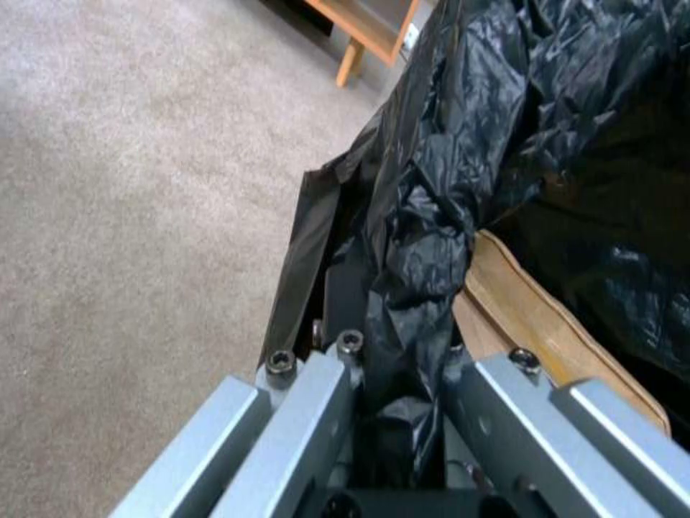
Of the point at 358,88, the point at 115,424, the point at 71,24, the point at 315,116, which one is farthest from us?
the point at 358,88

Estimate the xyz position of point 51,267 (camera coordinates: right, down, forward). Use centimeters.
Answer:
(-39.7, 1.0, 47.1)

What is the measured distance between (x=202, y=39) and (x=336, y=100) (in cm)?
42.5

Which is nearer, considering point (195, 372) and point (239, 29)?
point (195, 372)

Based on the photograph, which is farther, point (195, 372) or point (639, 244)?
point (195, 372)

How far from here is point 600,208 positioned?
19.0cm

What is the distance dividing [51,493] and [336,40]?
1.46 metres

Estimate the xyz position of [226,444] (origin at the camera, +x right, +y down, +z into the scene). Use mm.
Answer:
(-23, 27, 68)

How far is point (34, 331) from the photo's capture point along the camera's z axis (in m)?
0.42

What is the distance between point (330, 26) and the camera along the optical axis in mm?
1491

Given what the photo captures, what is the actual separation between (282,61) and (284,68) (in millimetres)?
42

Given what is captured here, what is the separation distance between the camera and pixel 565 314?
0.605ft

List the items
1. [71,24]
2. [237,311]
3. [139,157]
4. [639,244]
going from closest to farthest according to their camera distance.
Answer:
1. [639,244]
2. [237,311]
3. [139,157]
4. [71,24]

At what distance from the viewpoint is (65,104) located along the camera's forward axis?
0.63 metres

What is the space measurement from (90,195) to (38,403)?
0.880 ft

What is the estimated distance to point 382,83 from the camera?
1.46 meters

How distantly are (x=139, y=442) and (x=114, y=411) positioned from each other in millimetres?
42

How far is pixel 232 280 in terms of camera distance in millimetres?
595

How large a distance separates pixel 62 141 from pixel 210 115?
29.8cm

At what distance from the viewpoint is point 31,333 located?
0.42 metres

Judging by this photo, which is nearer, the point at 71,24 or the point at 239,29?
the point at 71,24

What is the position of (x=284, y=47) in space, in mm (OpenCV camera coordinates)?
(-206, -542, 1211)

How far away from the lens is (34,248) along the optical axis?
0.47 m
